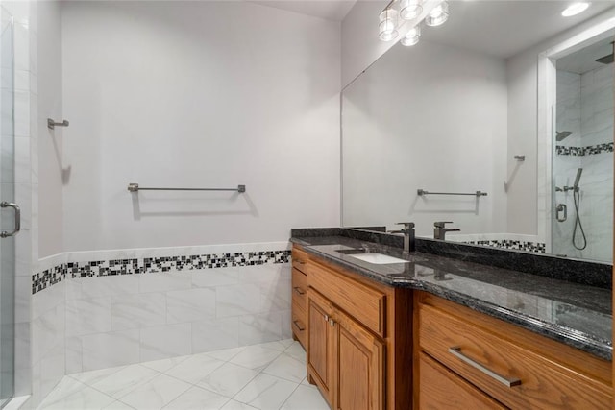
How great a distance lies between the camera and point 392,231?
1702mm

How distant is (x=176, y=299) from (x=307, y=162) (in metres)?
1.41

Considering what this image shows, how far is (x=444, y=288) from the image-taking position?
2.80 feet

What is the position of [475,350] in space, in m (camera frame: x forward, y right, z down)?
(0.76, 0.43, 0.37)

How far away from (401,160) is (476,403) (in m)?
1.42

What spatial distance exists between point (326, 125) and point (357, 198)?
0.68 metres

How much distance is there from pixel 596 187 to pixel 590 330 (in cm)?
55

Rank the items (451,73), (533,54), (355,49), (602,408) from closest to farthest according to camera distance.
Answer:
(602,408) < (533,54) < (451,73) < (355,49)

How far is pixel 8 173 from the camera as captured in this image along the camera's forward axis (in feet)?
4.91

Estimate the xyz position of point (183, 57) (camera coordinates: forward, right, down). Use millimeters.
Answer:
(2111, -884, -1051)

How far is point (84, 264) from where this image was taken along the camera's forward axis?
6.31 ft

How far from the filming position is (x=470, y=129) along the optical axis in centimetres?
142

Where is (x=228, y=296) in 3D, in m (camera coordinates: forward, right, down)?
(2.21, -0.59, 0.68)

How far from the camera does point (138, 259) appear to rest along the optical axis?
202 cm

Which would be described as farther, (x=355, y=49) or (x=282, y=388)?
(x=355, y=49)

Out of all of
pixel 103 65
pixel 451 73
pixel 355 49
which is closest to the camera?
pixel 451 73

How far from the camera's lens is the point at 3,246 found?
147cm

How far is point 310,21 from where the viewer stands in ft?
7.98

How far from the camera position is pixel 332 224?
99.1 inches

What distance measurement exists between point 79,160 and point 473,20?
238 cm

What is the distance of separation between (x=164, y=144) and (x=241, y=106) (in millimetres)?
623

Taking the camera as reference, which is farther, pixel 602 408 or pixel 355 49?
pixel 355 49
